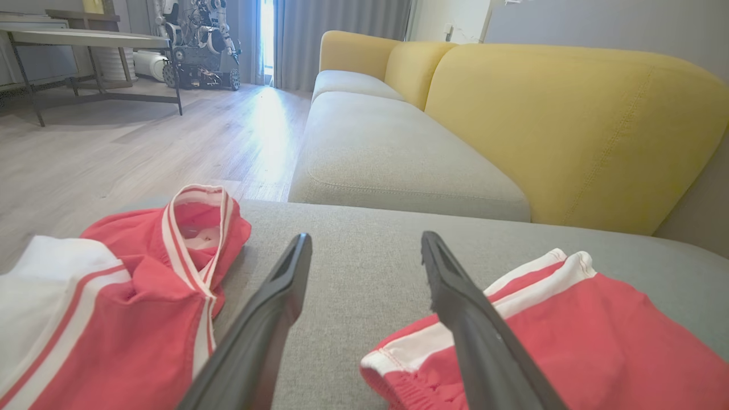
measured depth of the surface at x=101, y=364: 13.7cm
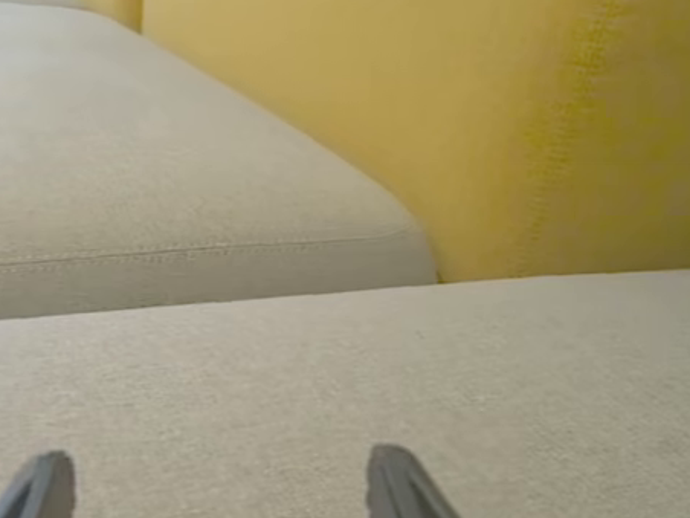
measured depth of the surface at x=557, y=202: 68.1cm
